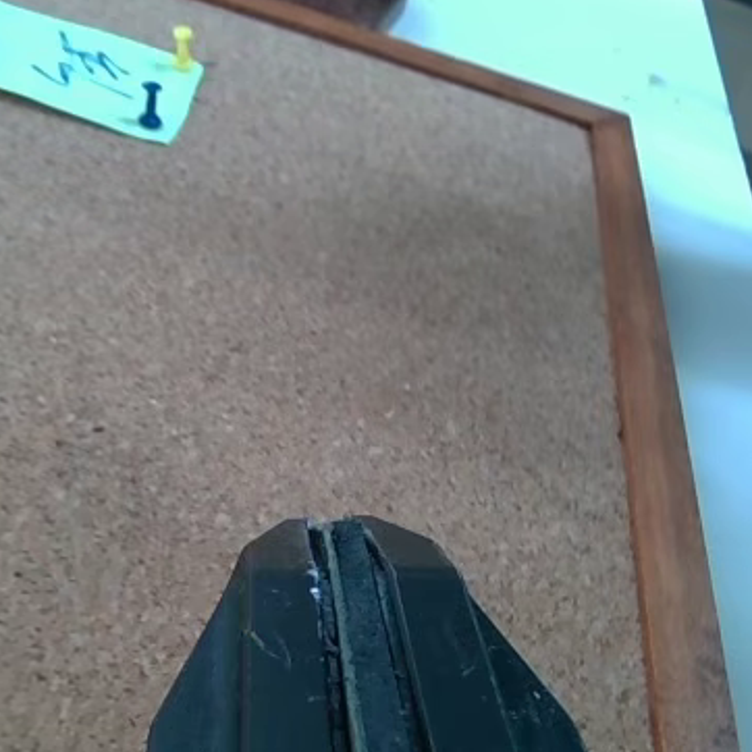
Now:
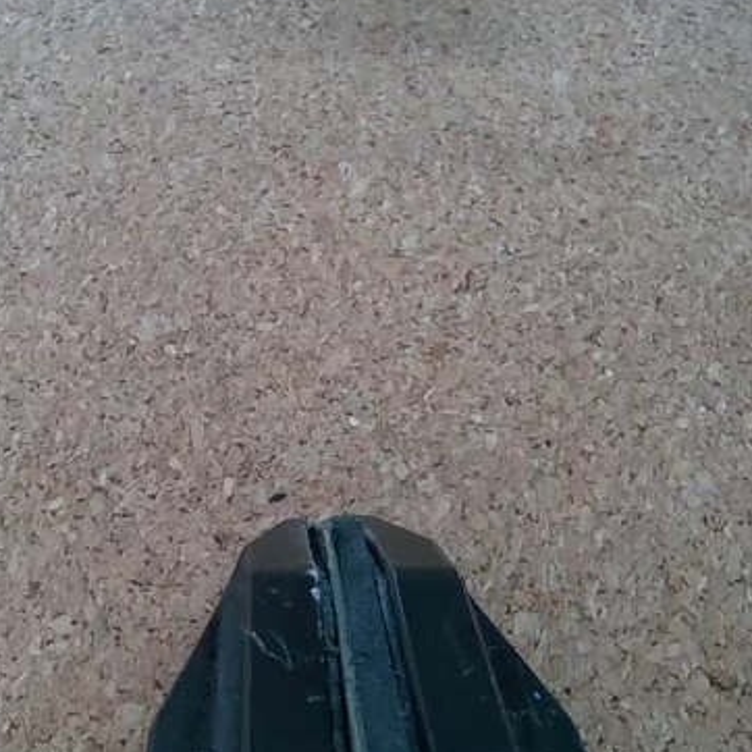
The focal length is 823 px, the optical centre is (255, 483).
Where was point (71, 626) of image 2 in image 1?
out of view
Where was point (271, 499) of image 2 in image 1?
[95, 429]
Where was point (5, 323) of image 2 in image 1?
out of view
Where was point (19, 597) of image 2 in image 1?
out of view
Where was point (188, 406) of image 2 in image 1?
[57, 371]
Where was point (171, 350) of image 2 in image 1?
[54, 339]
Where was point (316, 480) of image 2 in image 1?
[125, 426]
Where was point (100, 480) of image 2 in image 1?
out of view
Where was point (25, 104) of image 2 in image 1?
out of view
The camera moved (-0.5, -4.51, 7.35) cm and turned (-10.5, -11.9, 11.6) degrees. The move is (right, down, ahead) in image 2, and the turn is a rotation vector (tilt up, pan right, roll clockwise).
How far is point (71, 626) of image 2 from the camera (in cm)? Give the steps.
Match in image 1: out of view, so can't triangulate
Depth: about 10.7 cm
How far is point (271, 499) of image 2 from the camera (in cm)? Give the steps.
Match in image 1: (95, 429)
Lens distortion: small
Without the rotation = (95, 429) rotated by (10.5, 11.9, -11.6) degrees = (242, 294)
Parallax in y = 294 - 499 = -205 px
Pixels from centre = 294 - 483 = -189 px
Depth = (focal length * move down - pixels from centre * move ahead) / parallax = (823 * (-4.51) - (-189) * 7.35) / (-205) = (-3711.73 - (-1389.15)) / (-205) = -2322.58 / (-205) = 11.3 cm
